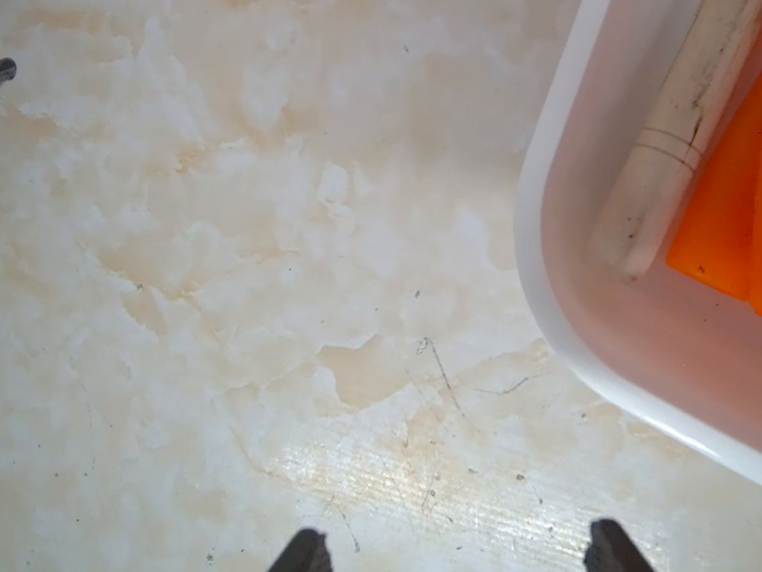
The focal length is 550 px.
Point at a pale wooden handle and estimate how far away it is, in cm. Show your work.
Pixel: (692, 99)
Endpoints: (665, 81), (723, 108)
Span in the image = √((723 − 665)² + (108 − 81)²) = 64 px
Actual span ≈ 2.1 cm
Distance from the camera = focal length × actual span / span in the image = 550 × 2.1 / 64 = 18.0 cm
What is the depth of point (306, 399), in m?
0.251
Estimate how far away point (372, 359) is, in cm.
24.4
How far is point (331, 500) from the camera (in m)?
0.248
